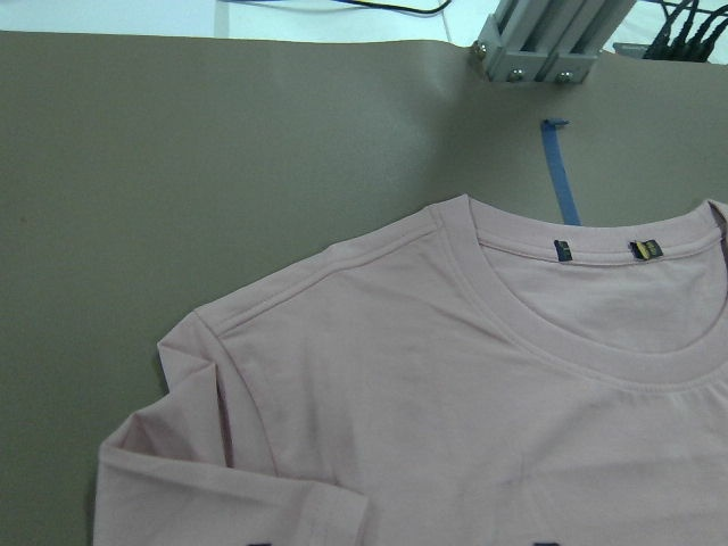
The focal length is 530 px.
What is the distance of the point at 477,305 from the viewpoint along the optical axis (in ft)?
0.872

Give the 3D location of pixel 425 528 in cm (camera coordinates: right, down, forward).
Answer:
(2.6, 10.5, 22.0)

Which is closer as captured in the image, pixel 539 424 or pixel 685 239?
pixel 539 424

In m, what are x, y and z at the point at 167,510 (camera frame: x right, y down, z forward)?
(-0.077, 0.091, 0.206)

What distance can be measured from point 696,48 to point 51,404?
0.566 meters

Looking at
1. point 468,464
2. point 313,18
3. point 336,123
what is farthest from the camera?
point 313,18

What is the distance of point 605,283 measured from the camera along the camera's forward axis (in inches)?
11.22

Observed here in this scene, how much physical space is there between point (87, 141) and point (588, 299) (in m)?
0.269

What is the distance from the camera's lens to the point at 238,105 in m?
0.289

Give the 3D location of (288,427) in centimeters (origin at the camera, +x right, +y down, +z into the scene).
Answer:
(-3.3, 6.5, 22.7)

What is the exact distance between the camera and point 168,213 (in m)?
0.257

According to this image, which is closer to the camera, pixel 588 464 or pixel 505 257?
pixel 588 464

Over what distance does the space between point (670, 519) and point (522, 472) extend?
73 mm

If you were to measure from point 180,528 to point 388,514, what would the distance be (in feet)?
0.271

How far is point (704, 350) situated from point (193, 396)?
0.848 feet

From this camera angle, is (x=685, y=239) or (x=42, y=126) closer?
(x=42, y=126)

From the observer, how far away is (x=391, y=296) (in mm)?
260

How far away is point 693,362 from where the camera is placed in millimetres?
275

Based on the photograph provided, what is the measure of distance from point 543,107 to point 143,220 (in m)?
0.242

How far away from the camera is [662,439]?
0.255m

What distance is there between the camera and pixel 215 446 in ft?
0.716

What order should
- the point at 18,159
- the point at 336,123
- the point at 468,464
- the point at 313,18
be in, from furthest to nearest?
the point at 313,18, the point at 336,123, the point at 18,159, the point at 468,464

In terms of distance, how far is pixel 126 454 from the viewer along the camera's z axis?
0.692 ft
